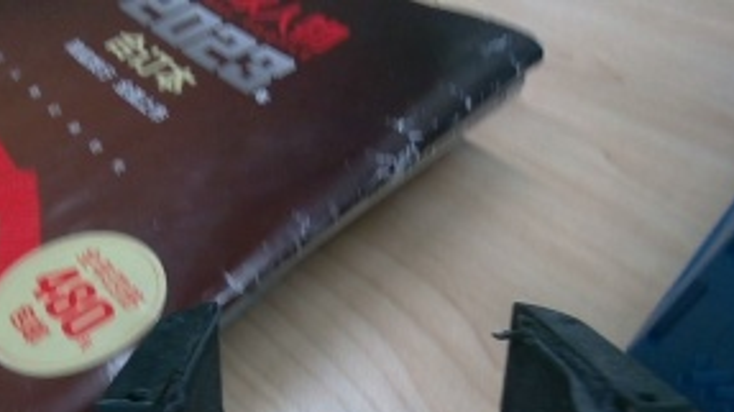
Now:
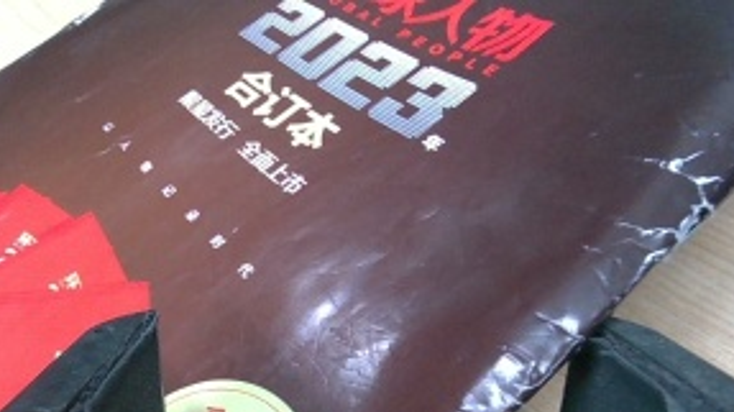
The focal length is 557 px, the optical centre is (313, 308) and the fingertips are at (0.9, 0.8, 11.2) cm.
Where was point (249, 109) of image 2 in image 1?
[124, 59]
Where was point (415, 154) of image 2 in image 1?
[249, 103]
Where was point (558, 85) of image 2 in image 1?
[347, 70]
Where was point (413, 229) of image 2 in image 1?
[242, 148]
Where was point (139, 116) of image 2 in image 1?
[27, 51]
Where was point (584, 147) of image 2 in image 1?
[355, 110]
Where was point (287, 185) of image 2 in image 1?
[153, 115]
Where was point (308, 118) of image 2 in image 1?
[172, 72]
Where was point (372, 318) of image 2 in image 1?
[210, 199]
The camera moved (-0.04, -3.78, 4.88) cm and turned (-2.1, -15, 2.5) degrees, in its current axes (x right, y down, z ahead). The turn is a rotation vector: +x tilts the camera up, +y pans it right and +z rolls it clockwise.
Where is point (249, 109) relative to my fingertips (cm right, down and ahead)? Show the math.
In image 1: (124, 59)
Lens distortion: small
With the camera's turn undone = (124, 59) rotated by (2.1, 15, -2.5) degrees = (264, 53)
Parallax in y = 53 − 109 = -56 px
Pixels from centre = 53 − 308 = -255 px
Depth = (focal length × move down − pixels from centre × move ahead) ÷ parallax = (557 × (-3.78) − (-255) × 4.88) ÷ (-56) = (-2105.46 − (-1244.4)) ÷ (-56) = -861.06 ÷ (-56) = 15.4 cm
Right of the camera = (x − centre x) × depth ÷ focal length = (249 − 313) × 15.4 ÷ 557 = -1.8 cm
Down from the camera = (y − centre y) × depth ÷ focal length = (109 − 308) × 15.4 ÷ 557 = -5.5 cm
Offset = (right, down, depth) − fingertips = (-1.8, -5.5, 15.4) − (0.9, 0.8, 11.2) = (-2.7, -6.3, 4.2) cm
Between the fingers? no
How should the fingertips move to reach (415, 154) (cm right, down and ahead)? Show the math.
In image 1: (249, 103)
Lens distortion: small
With the camera's turn undone = (249, 103) rotated by (2.1, 15, -2.5) degrees = (386, 79)
Parallax in y = 79 − 154 = -75 px
Pixels from centre = 79 − 308 = -229 px
Depth = (focal length × move down − pixels from centre × move ahead) ÷ parallax = (557 × (-3.78) − (-229) × 4.88) ÷ (-75) = (-2105.46 − (-1117.52)) ÷ (-75) = -987.94 ÷ (-75) = 13.2 cm
Right of the camera = (x − centre x) × depth ÷ focal length = (415 − 313) × 13.2 ÷ 557 = 2.4 cm
Down from the camera = (y − centre y) × depth ÷ focal length = (154 − 308) × 13.2 ÷ 557 = -3.6 cm
Offset = (right, down, depth) − fingertips = (2.4, -3.6, 13.2) − (0.9, 0.8, 11.2) = (1.5, -4.4, 2.0) cm
Between the fingers? no
